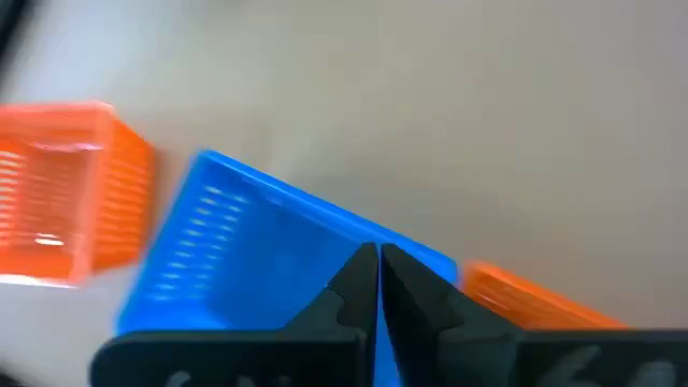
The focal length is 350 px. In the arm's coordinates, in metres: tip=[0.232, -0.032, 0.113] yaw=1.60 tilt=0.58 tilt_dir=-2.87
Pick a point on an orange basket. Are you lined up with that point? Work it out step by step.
Orange basket: pixel (75, 156)
Where the gripper would land: (392, 266)
Error right in the picture: about -0.263 m
Error up in the picture: about 0.091 m
Picture right, in the arm's axes = (cos(yaw), sin(yaw)) = (cos(1.60), sin(1.60)) = (-0.029, 1.000)
Picture up, in the arm's axes = (-sin(yaw), cos(yaw)) = (-1.000, -0.029)
Move = error right * picture right + error up * picture up = -0.263 * (-0.029, 1.000) + 0.091 * (-1.000, -0.029) = (-0.083, -0.266) m
Target = tip + move = (0.232, -0.032) + (-0.083, -0.266) = (0.149, -0.298) m
Distance to move = sqrt((-0.083)^2 + (-0.266)^2) = 0.279 m
Lined up (within 0.02 m)? 0.279 >= 0.02, so no
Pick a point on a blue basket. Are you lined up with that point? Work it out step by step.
Blue basket: pixel (254, 243)
Where the gripper would land: (392, 266)
Error right in the picture: about -0.103 m
Error up in the picture: about 0.017 m
Picture right, in the arm's axes = (cos(yaw), sin(yaw)) = (cos(1.60), sin(1.60)) = (-0.029, 1.000)
Picture up, in the arm's axes = (-sin(yaw), cos(yaw)) = (-1.000, -0.029)
Move = error right * picture right + error up * picture up = -0.103 * (-0.029, 1.000) + 0.017 * (-1.000, -0.029) = (-0.014, -0.103) m
Target = tip + move = (0.232, -0.032) + (-0.014, -0.103) = (0.218, -0.135) m
Distance to move = sqrt((-0.014)^2 + (-0.103)^2) = 0.104 m
Lined up (within 0.02 m)? 0.104 >= 0.02, so no
